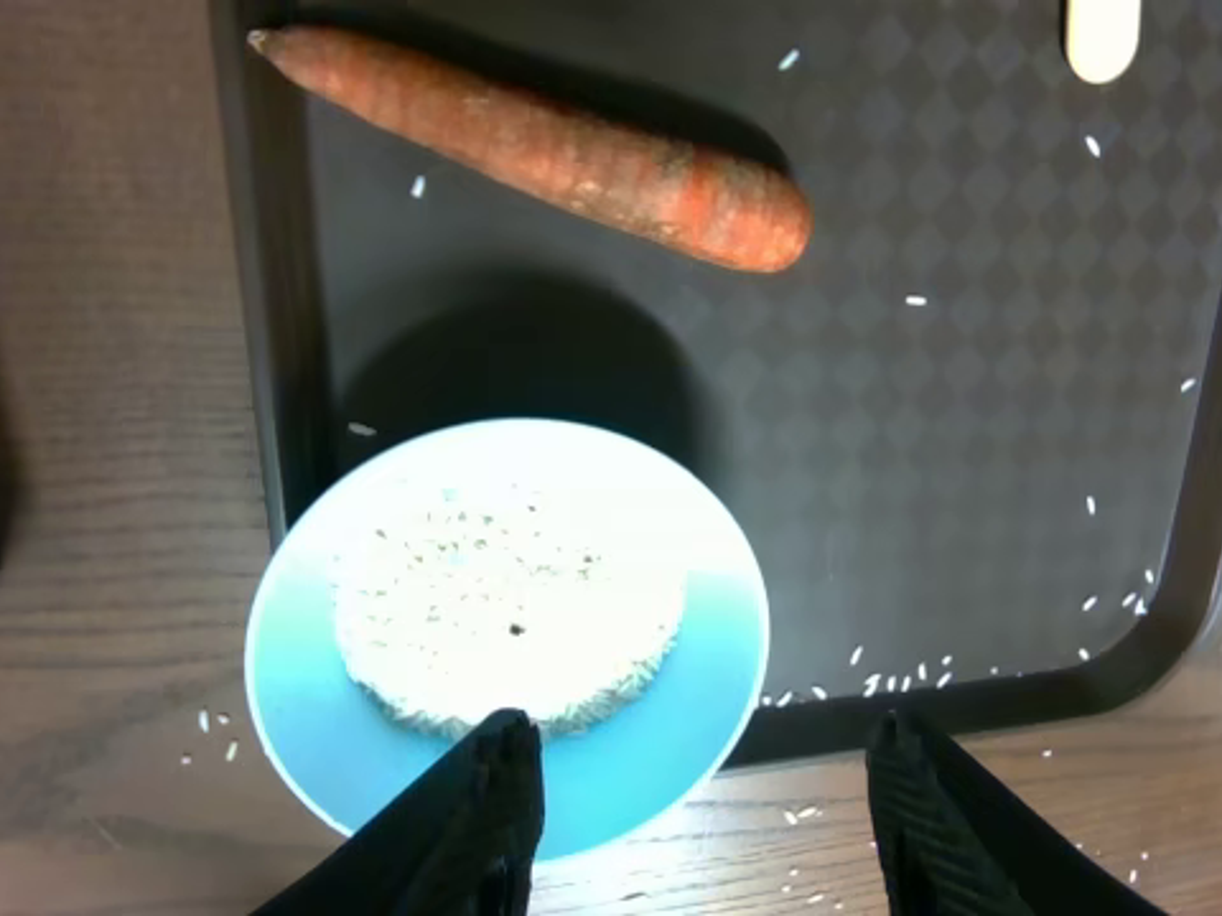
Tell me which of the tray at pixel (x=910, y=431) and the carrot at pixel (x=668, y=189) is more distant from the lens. The tray
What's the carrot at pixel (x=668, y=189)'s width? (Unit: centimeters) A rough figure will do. 2 centimeters
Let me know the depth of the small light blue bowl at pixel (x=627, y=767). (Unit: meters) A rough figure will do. 0.23 meters
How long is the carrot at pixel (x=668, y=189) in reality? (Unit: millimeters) 127 millimeters
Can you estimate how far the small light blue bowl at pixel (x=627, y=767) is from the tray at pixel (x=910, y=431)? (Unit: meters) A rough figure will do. 0.13 meters
